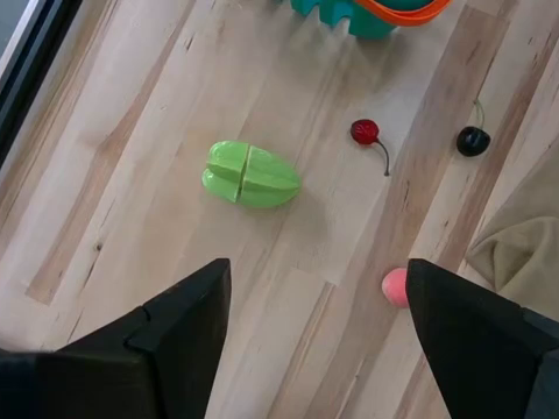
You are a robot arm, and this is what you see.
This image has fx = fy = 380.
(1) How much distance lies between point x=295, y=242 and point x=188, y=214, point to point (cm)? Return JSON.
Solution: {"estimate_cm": 9.7}
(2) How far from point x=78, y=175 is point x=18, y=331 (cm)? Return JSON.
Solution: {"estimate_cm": 14.6}
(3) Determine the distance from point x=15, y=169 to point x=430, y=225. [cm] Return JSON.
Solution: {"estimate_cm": 37.0}
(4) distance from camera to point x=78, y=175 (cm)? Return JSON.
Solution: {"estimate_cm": 33.9}
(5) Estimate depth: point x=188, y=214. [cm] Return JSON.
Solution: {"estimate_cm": 33.2}
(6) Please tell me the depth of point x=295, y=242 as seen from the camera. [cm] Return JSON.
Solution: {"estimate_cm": 32.7}
